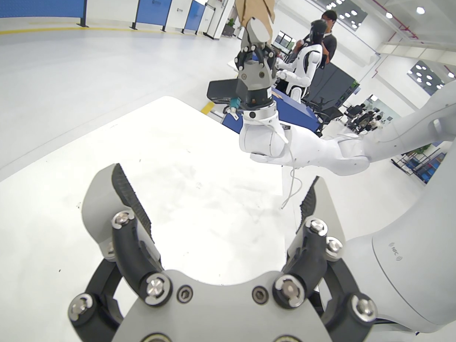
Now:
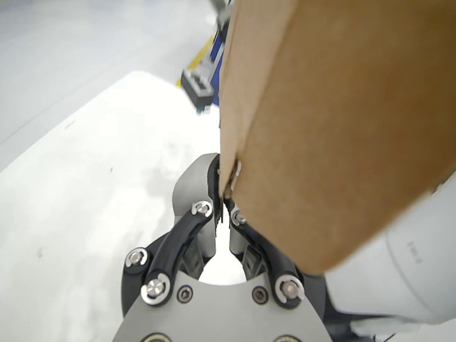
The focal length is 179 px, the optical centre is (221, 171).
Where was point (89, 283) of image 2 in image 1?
hidden
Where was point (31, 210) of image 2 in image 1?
[80, 176]
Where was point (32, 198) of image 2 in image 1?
[82, 168]
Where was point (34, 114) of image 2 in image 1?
[75, 125]
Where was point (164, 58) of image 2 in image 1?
[190, 92]
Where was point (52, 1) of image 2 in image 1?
[102, 37]
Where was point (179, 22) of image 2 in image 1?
[206, 63]
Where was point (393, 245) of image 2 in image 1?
[377, 247]
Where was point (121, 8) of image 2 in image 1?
[159, 49]
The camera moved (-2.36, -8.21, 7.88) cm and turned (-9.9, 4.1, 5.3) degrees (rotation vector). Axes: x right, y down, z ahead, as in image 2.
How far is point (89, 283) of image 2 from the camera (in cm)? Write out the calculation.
Same point in image 1: hidden, so can't triangulate
Depth: about 23.7 cm
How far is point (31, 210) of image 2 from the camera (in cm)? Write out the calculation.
Same point in image 1: (80, 176)
Lens distortion: too large to triangulate
Depth: about 25.5 cm
